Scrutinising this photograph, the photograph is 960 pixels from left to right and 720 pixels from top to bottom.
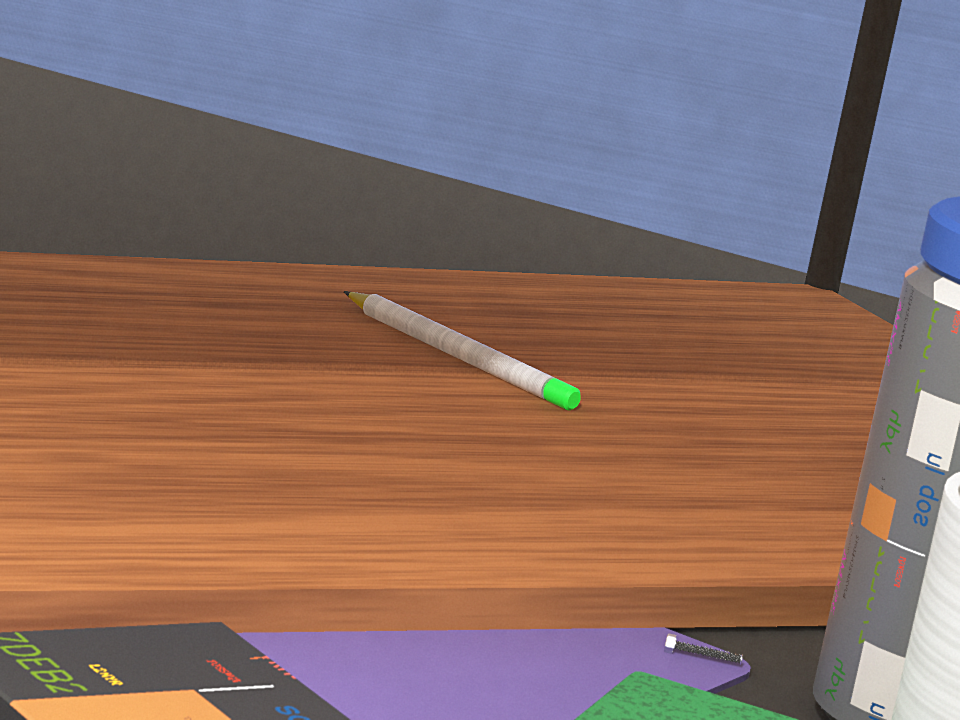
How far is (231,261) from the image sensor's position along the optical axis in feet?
4.477

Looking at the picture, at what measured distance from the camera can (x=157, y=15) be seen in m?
3.597

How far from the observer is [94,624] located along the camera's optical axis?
1029 mm

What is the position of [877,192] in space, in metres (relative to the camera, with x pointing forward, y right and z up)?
(3.589, 0.357, 0.150)

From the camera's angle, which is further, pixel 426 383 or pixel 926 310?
pixel 426 383

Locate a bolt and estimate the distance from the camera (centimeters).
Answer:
(699, 650), 109.8 centimeters

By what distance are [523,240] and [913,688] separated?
62.3cm

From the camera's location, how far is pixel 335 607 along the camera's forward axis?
106.3cm

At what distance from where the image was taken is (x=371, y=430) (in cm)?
120.6

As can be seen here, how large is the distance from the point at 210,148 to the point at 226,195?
0.073 meters

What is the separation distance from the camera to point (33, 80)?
163.8 cm

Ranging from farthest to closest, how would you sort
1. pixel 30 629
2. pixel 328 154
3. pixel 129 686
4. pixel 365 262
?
pixel 328 154 → pixel 365 262 → pixel 30 629 → pixel 129 686

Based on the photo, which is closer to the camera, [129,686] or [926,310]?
[129,686]

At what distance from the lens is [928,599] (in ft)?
3.028

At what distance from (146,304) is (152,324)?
0.022 meters

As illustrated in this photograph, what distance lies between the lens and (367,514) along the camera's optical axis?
3.698 ft

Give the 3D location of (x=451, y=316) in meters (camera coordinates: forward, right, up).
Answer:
(1.349, -0.010, 0.015)

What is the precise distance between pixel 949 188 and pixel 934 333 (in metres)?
2.576
